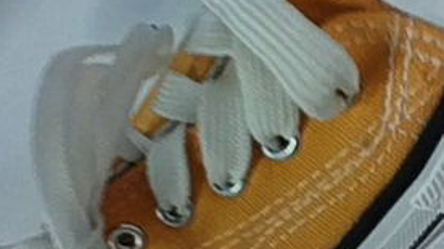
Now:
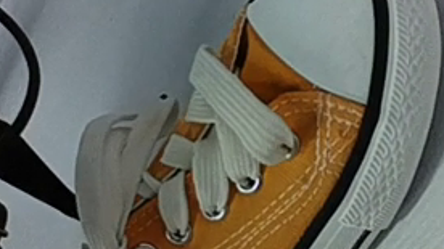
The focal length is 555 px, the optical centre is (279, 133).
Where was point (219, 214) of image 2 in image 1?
[234, 187]
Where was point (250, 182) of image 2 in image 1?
[282, 143]
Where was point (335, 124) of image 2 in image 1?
[417, 62]
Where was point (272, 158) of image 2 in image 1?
[326, 108]
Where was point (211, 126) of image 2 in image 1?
[226, 60]
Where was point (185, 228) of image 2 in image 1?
[185, 205]
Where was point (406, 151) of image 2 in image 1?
out of view
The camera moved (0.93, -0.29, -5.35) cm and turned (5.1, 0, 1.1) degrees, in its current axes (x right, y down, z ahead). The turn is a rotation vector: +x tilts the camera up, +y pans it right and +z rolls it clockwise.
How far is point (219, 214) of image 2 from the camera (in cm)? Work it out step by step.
Same point in image 1: (234, 187)
Lens distortion: small
With the camera's turn undone = (234, 187) rotated by (-5.1, 0, -1.1) degrees = (235, 238)
Parallax in y = 238 - 214 = 24 px
Pixels from centre = 238 - 133 = 105 px
Depth = (focal length · move down - pixels from centre · move ahead) / parallax = (555 · (-0.29) - 105 · (-5.35)) / 24 = (-160.95 - (-561.75)) / 24 = 400.8 / 24 = 16.7 cm
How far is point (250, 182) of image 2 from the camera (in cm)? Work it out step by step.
Same point in image 1: (282, 143)
Lens distortion: small
With the camera's turn undone = (282, 143) rotated by (-5.1, 0, -1.1) degrees = (283, 193)
Parallax in x = 283 - 250 = 33 px
Pixels from centre = 283 - 279 = 4 px
Depth = (focal length · move right - pixels from centre · move ahead) / parallax = (555 · 0.93 - 4 · (-5.35)) / 33 = (516.15 - (-21.4)) / 33 = 537.55 / 33 = 16.3 cm
